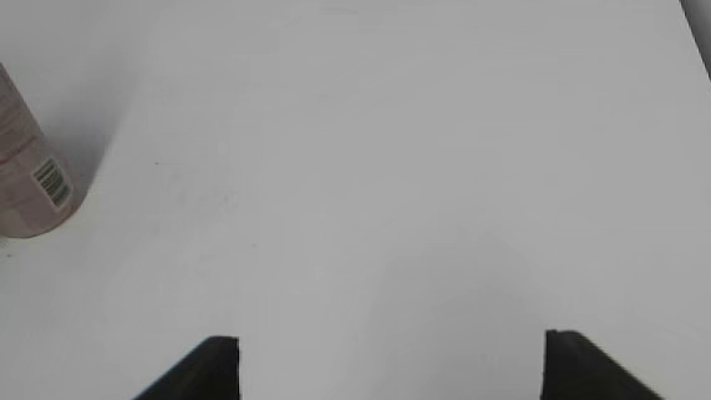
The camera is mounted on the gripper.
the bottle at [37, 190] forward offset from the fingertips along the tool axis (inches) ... 11
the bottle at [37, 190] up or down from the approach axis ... down
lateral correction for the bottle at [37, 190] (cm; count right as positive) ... -23
